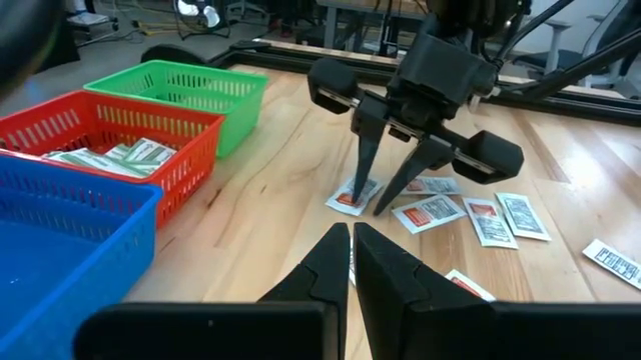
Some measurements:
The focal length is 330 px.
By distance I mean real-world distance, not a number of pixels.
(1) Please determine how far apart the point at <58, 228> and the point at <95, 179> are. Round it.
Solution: Roughly 6 centimeters.
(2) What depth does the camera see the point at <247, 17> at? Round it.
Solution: Roughly 463 centimeters.
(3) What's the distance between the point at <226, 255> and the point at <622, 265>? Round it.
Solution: Roughly 31 centimeters.
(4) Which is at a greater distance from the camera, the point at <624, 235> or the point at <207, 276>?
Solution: The point at <624, 235>.
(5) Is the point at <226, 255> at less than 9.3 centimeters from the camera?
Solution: No.
